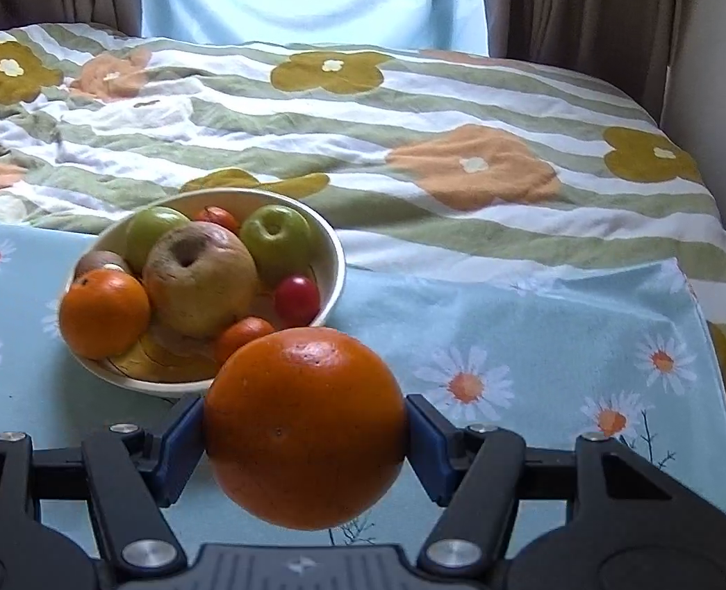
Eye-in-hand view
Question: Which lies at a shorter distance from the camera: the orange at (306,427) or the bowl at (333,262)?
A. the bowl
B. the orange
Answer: B

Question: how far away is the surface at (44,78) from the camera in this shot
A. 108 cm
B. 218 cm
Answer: A

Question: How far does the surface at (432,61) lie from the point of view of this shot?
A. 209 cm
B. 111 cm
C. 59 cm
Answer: B

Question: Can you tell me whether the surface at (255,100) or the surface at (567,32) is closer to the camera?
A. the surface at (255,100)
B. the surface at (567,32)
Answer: A

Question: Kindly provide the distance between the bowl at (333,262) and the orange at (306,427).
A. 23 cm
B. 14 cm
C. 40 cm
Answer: A

